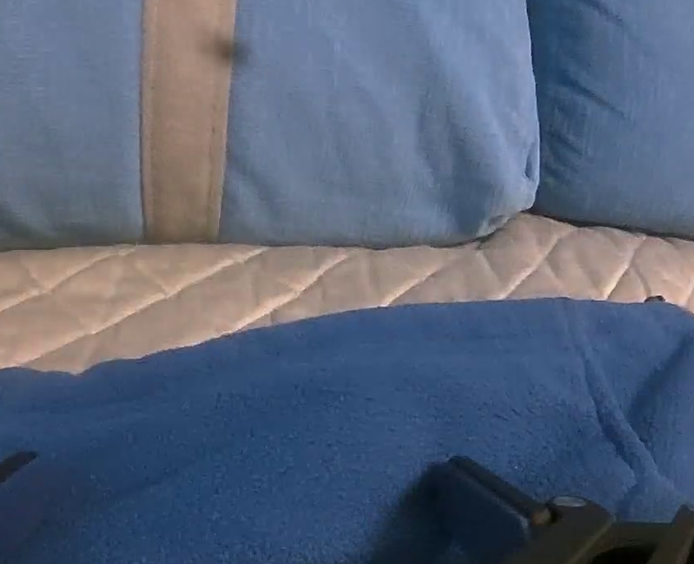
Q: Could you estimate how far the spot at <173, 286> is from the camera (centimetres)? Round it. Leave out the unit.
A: 29
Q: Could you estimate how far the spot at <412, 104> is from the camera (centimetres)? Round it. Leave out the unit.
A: 29
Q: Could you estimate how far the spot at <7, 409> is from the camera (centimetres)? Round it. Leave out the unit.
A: 14
